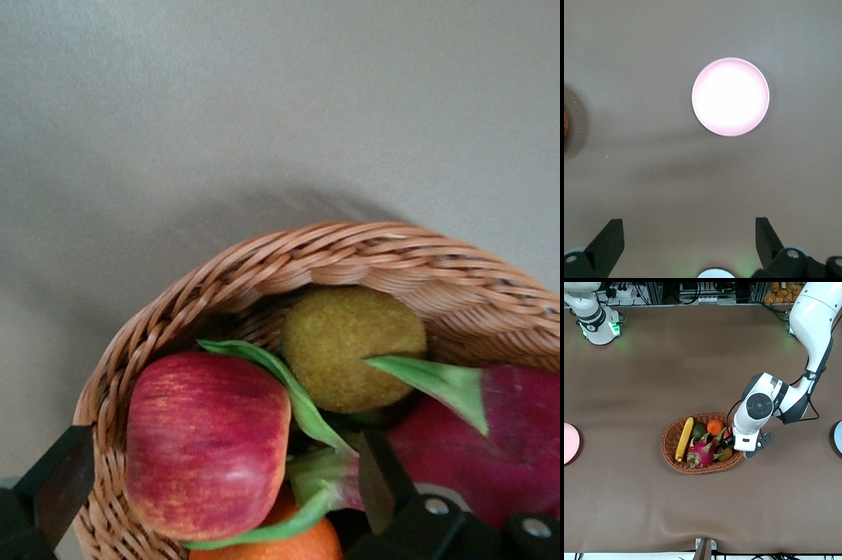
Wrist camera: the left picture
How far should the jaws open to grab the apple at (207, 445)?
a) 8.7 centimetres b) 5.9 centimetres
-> b
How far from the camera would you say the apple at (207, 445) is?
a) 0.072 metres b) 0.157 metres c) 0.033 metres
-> b
